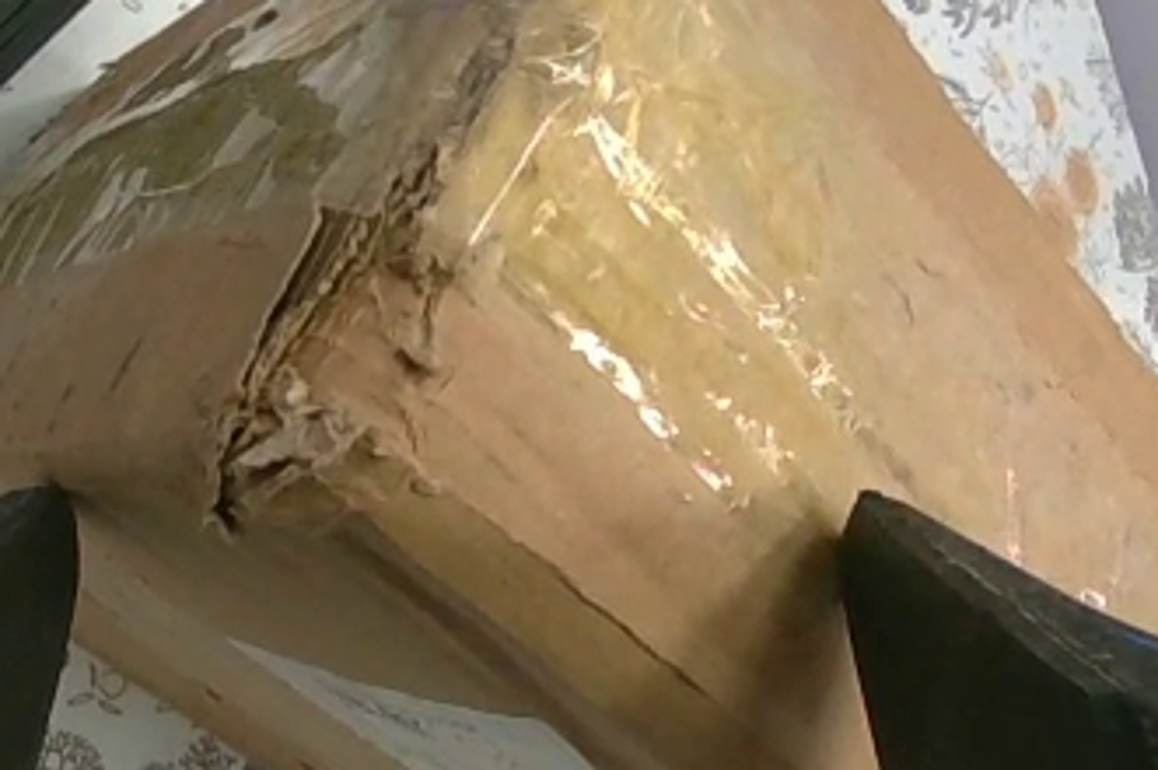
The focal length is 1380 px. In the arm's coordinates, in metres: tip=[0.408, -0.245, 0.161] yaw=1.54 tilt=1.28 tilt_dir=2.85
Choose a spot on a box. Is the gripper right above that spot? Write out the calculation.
Box: pixel (470, 313)
Where the gripper would land: (456, 528)
Error right in the image ≈ -0.027 m
Error up in the image ≈ 0.009 m
Image right, in the arm's axes = (cos(yaw), sin(yaw)) = (cos(1.54), sin(1.54)) = (0.031, 1.000)
Image up, in the arm's axes = (-sin(yaw), cos(yaw)) = (-1.000, 0.031)
Move = error right × image right + error up × image up = -0.027 × (0.031, 1.000) + 0.009 × (-1.000, 0.031) = (-0.010, -0.027) m
Goal = tip + move = (0.408, -0.245) + (-0.010, -0.027) = (0.398, -0.272) m
Length of the move = √((-0.010)² + (-0.027)²) = 0.029 m
Lined up (within 0.02 m)? 0.029 ≥ 0.02, so no
